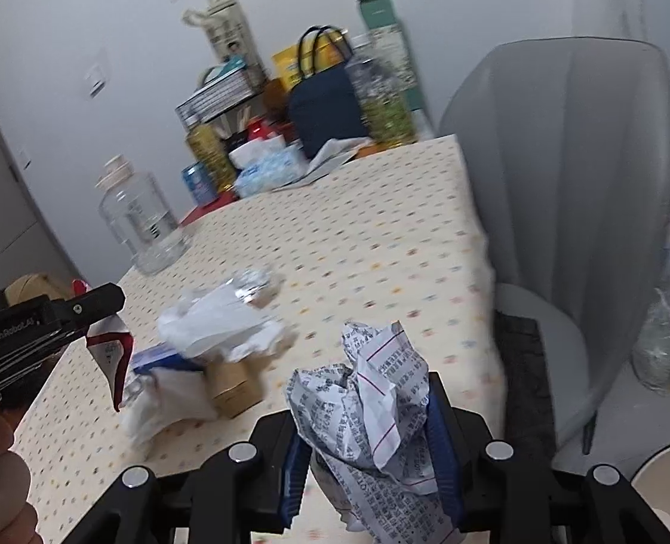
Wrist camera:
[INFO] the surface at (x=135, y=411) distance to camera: 29cm
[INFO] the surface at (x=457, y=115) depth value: 60cm
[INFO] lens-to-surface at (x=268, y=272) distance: 39cm
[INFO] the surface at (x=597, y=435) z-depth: 69cm
